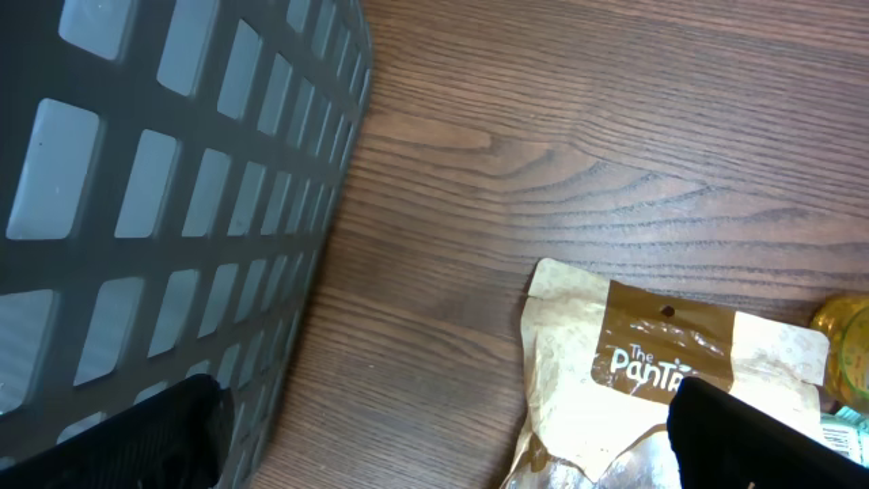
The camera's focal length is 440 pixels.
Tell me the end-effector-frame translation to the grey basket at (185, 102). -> 64 millimeters left, then 56 millimeters up, then 47 millimeters forward
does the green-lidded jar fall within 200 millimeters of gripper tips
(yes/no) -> no
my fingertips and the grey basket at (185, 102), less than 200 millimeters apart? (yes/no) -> yes
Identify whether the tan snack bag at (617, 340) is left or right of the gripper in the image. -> right
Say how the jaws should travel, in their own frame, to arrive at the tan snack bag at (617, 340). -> 99 millimeters right, then 79 millimeters down, then 122 millimeters forward
